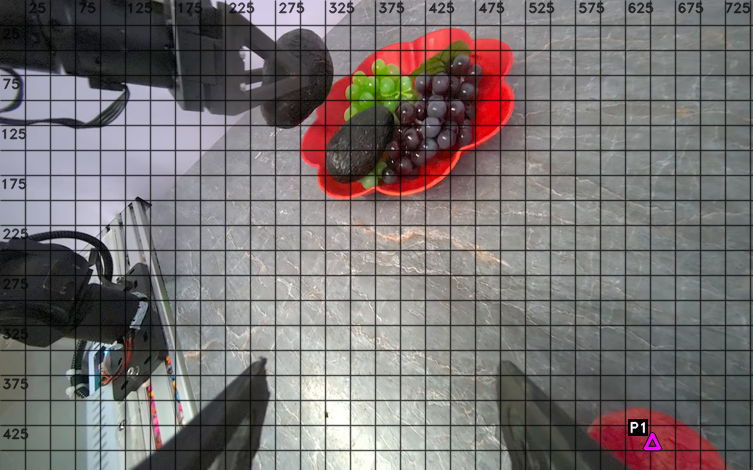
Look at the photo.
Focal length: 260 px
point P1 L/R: right
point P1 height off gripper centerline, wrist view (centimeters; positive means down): 4.8
